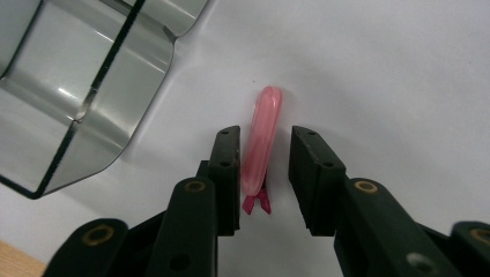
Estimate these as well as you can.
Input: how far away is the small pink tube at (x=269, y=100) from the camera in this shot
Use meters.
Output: 0.106m
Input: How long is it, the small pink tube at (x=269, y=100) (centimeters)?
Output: 4.7cm
